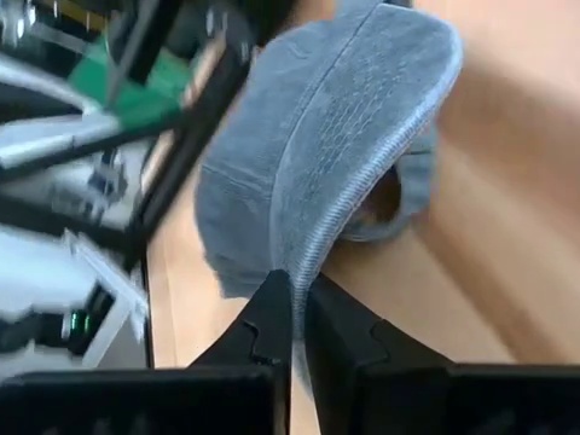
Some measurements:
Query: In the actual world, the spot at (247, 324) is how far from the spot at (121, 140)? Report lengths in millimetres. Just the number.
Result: 425
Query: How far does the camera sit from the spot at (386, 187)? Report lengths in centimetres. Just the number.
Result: 22.4
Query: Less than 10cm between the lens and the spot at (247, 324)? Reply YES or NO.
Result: YES.
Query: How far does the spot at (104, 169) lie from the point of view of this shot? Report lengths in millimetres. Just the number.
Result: 2643
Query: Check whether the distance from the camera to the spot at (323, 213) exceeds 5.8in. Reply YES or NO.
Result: NO.
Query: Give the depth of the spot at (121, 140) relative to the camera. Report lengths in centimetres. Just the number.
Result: 43.8
